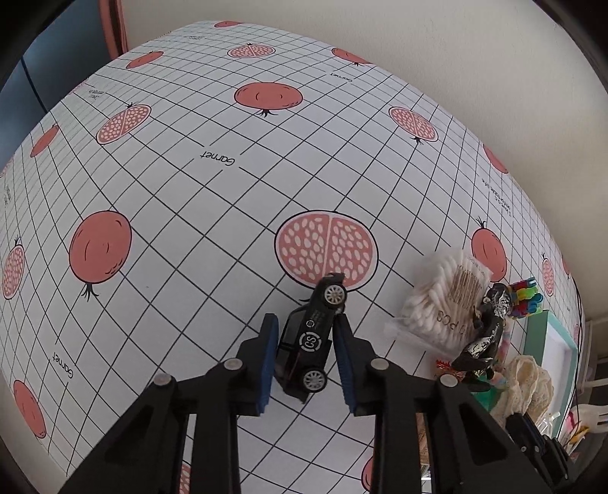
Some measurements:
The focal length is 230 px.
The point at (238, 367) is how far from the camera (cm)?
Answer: Looks like 8 centimetres.
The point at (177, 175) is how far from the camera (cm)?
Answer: Looks like 16 centimetres.
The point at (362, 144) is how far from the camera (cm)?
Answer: Looks like 20 centimetres.
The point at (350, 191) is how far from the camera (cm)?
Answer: Looks like 18 centimetres.
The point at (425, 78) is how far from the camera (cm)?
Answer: Looks like 28 centimetres.
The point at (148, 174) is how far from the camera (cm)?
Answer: Looks like 15 centimetres.
